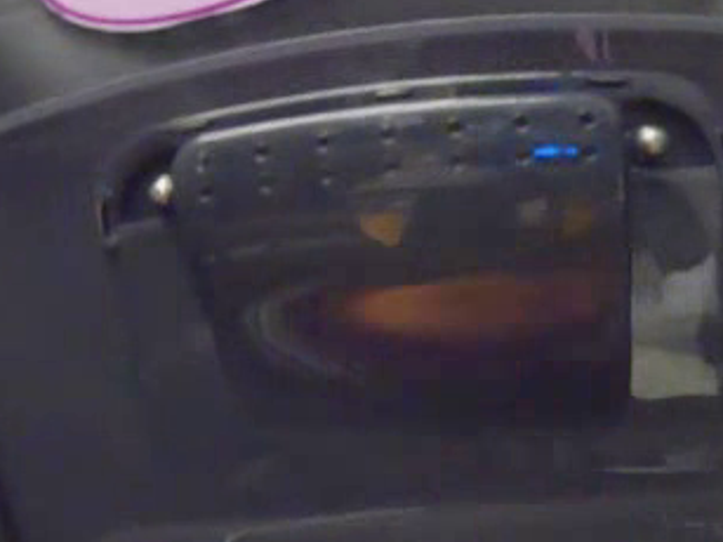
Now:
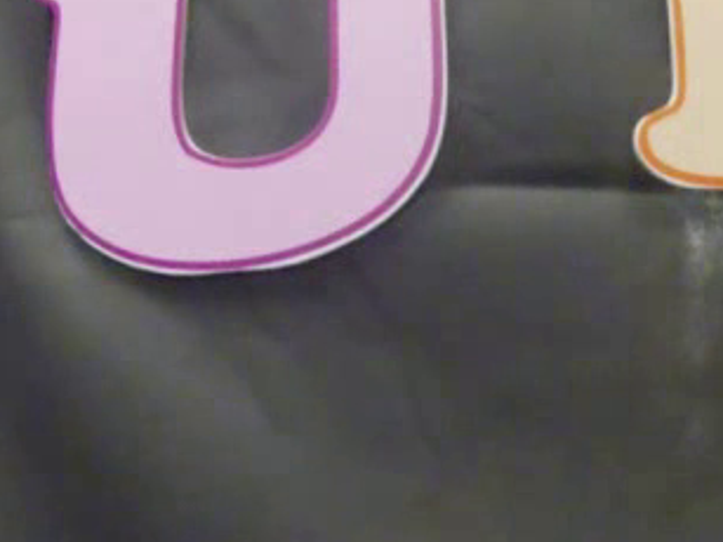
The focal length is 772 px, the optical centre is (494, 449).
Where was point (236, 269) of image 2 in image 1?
[209, 14]
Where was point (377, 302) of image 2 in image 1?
[343, 29]
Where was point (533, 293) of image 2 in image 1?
[494, 7]
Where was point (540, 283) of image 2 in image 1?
out of view
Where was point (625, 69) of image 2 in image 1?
out of view
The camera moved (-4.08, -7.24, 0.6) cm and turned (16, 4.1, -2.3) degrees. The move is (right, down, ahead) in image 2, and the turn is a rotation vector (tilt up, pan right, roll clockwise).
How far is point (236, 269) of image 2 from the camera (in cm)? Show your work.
Match in image 1: (209, 14)
Lens distortion: too large to triangulate
Estimated depth: about 42.3 cm
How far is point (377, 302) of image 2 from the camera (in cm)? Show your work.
Match in image 1: (343, 29)
Lens distortion: too large to triangulate
Estimated depth: about 42.8 cm
